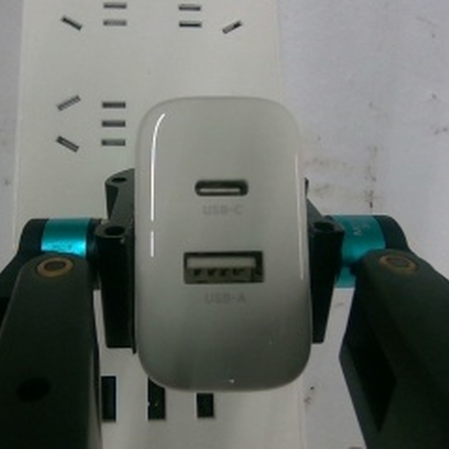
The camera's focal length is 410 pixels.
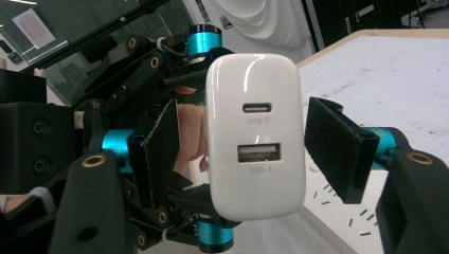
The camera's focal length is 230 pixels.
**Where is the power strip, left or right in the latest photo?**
right

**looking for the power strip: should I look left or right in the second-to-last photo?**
left

